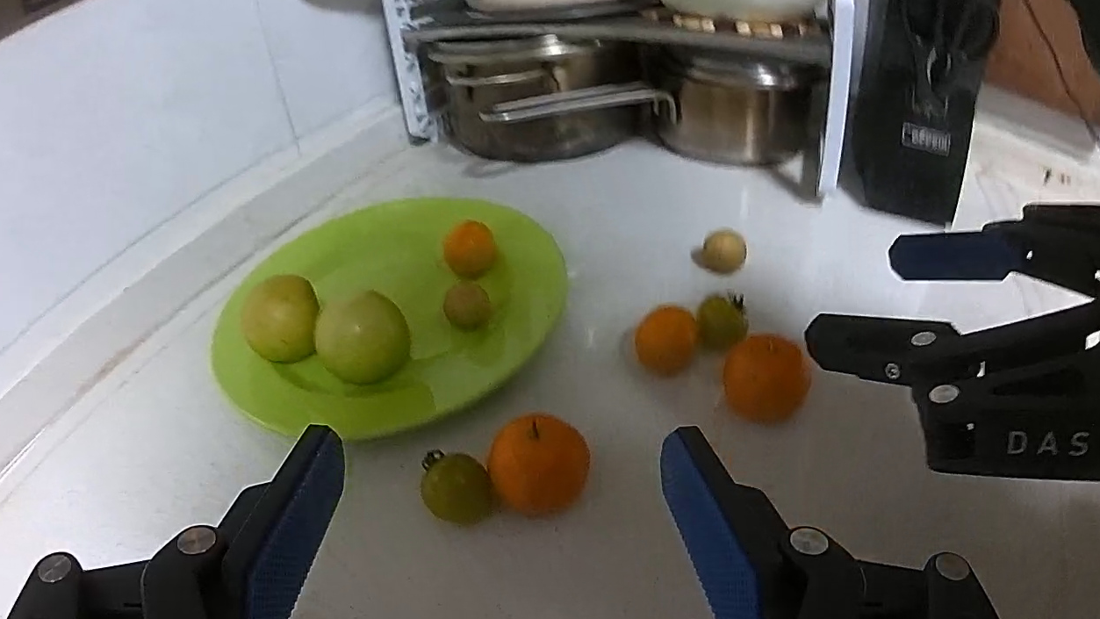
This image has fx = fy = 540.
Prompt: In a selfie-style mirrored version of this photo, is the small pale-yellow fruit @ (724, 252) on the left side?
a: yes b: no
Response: a

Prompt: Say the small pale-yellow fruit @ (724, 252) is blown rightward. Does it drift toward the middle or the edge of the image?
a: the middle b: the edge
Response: b

